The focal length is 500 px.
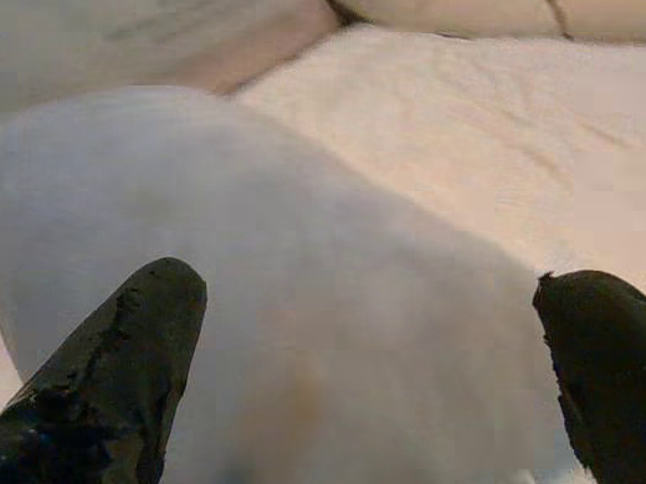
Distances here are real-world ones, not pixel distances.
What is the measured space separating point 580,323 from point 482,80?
0.747m

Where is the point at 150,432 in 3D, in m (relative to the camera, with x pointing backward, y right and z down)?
(-0.071, -0.024, 0.027)

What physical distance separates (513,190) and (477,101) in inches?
9.37

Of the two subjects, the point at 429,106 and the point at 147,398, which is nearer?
the point at 147,398

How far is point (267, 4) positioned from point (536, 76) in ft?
1.490

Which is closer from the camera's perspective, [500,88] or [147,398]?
[147,398]

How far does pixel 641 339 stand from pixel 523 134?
589 millimetres

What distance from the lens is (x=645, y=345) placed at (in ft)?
0.238

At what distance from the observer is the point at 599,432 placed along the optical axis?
0.078 m

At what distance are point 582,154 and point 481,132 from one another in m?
0.117

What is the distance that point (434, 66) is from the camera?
32.09 inches

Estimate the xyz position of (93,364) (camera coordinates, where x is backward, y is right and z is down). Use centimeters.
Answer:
(-6.6, -3.0, 1.6)

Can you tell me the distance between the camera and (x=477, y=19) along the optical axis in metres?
0.942

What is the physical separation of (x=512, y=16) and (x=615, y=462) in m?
1.018

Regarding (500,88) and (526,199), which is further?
(500,88)

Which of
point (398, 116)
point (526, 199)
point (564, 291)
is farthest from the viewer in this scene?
point (398, 116)

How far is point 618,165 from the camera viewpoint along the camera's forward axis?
21.33 inches

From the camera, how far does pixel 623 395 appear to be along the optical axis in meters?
0.074

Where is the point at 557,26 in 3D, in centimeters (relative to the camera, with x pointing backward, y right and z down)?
(-92.6, 43.4, -39.9)

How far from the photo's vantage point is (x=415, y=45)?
89.8 centimetres

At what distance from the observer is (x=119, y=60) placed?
61.3cm

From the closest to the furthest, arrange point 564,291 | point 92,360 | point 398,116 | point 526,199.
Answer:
point 92,360
point 564,291
point 526,199
point 398,116

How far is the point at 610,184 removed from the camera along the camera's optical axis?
1.680 ft
